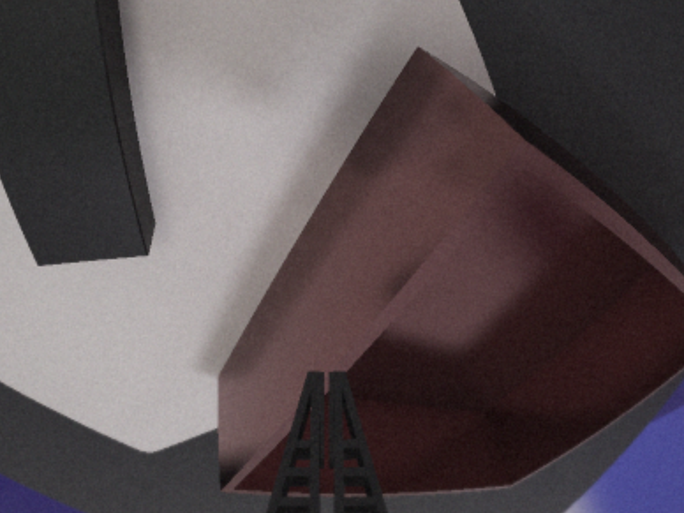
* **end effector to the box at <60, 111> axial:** 6.6 cm.
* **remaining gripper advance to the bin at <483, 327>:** 10.8 cm.
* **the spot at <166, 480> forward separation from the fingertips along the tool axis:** 6.0 cm.
